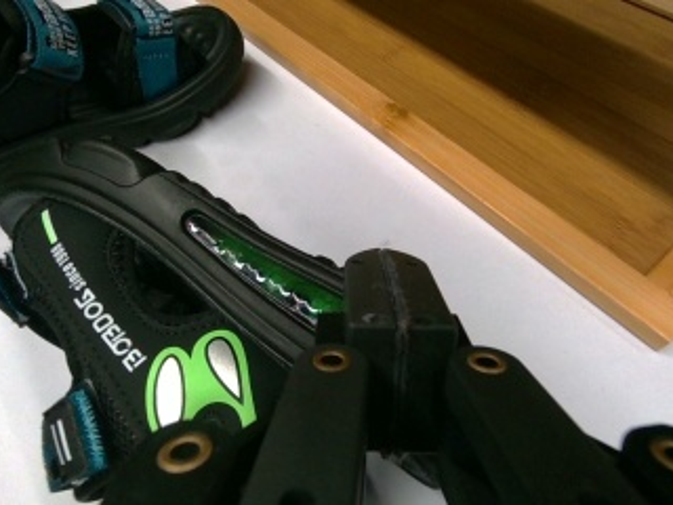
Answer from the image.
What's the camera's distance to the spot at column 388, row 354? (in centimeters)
7.6 centimeters

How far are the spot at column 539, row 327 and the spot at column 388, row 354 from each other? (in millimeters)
137 millimeters

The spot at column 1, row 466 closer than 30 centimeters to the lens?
yes

